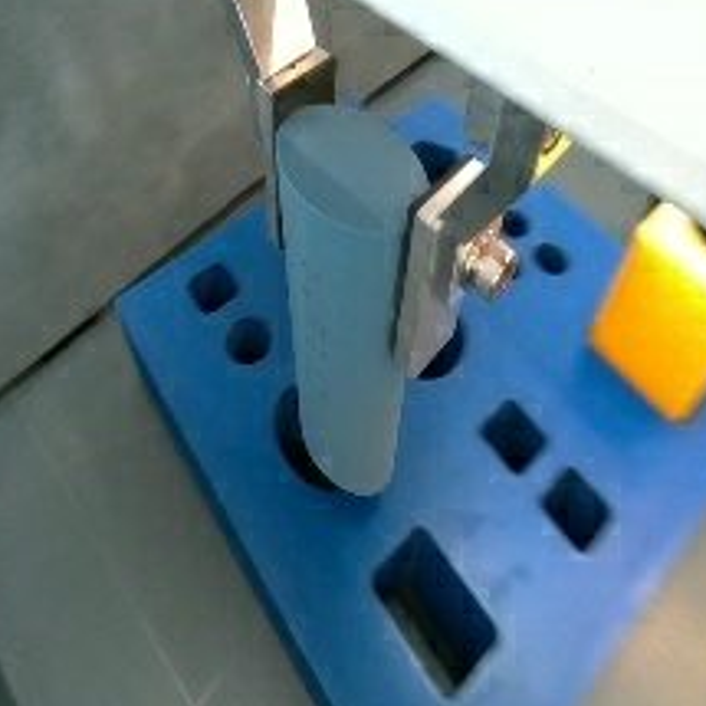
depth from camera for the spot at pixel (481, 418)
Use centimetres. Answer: 22.9cm
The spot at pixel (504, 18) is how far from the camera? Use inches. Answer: 2.8in
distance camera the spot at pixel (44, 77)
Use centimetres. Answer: 28.7cm
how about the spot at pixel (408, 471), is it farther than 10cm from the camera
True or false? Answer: true
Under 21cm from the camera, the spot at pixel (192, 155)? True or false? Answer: false
